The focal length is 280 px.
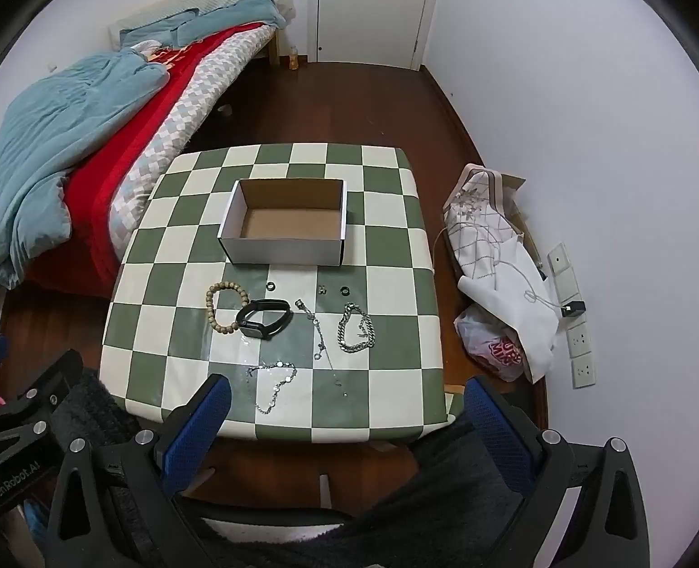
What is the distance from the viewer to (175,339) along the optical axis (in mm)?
364

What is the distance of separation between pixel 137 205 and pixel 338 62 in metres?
2.179

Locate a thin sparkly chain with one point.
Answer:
[276,388]

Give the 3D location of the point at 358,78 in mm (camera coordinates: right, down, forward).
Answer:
(66, -1530, 1661)

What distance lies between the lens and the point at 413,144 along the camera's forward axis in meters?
1.305

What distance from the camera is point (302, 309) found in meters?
0.403

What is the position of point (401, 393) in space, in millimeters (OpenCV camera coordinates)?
(73, 150, 360)

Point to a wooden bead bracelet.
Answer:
(225, 308)

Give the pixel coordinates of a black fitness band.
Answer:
(263,319)

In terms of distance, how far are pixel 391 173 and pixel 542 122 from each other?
725mm

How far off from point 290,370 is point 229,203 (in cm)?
26.5

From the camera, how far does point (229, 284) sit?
40.5 centimetres

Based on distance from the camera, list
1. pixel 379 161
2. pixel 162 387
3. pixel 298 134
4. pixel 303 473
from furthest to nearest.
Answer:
pixel 298 134 > pixel 303 473 > pixel 379 161 > pixel 162 387

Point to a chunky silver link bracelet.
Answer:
(356,330)

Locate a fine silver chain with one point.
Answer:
(316,325)

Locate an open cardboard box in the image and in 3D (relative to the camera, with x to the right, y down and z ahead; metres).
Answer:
(285,251), at (-0.093, -0.047, 0.400)

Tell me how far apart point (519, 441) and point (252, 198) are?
49.0 cm

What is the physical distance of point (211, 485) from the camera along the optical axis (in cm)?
59.7

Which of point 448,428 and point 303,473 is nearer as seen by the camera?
point 448,428

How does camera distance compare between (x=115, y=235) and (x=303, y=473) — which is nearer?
(x=115, y=235)

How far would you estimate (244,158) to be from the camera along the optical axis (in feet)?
1.773

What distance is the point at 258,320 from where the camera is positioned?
0.390 metres

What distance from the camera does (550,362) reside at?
2.049 feet
